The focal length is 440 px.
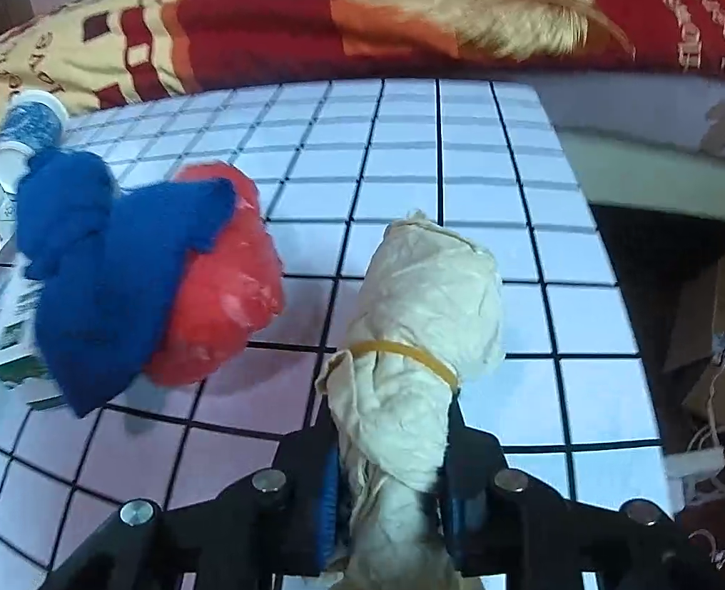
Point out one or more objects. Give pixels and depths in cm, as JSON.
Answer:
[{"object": "blue cloth", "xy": [109, 277], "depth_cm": 13.7}]

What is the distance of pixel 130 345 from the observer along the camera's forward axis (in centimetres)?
14.0

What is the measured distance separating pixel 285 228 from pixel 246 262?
8.0 cm

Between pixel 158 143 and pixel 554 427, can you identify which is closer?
pixel 554 427

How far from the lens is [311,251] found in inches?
8.16

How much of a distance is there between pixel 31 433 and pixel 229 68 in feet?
1.20

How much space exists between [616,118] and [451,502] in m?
0.47

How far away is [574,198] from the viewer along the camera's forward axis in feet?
0.72

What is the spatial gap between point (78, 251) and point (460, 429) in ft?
0.48

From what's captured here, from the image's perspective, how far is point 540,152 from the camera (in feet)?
0.83

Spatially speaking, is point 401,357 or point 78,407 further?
point 78,407

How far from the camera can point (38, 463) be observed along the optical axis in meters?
0.14

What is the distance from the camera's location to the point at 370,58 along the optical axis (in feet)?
1.17

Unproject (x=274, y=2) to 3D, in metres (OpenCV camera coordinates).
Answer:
(-0.089, -0.280, 0.348)

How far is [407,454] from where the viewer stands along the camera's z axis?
0.260ft

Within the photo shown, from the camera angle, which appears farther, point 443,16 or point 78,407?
point 443,16

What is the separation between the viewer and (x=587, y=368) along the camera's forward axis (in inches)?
5.92

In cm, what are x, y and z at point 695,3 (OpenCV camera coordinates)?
(35.5, -31.4, 28.8)
